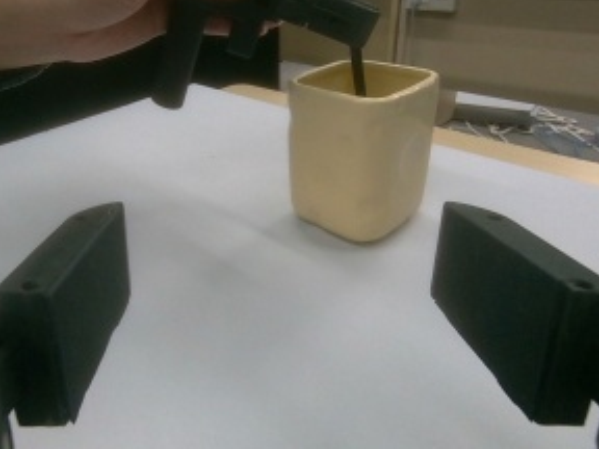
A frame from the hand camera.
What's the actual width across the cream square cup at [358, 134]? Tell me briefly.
Looks like 3.8 inches.
